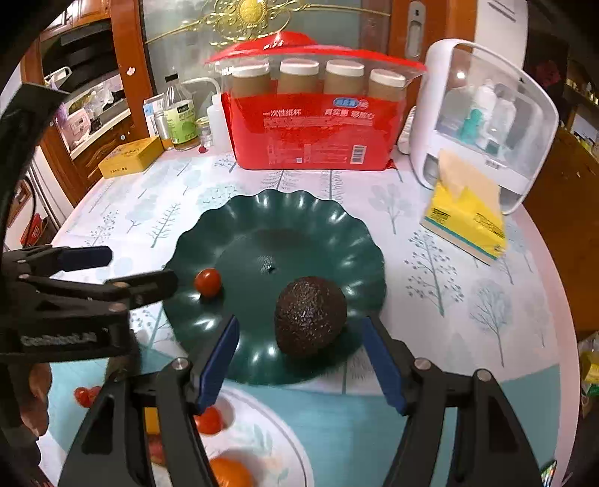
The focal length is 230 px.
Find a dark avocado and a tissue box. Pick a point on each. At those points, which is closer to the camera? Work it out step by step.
Dark avocado: at (310, 313), depth: about 17.0 cm
Tissue box: at (130, 158), depth: about 38.8 cm
Comparison: 17.0 < 38.8
Answer: dark avocado
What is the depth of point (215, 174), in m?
0.38
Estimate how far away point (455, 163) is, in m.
0.26
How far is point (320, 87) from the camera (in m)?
0.26
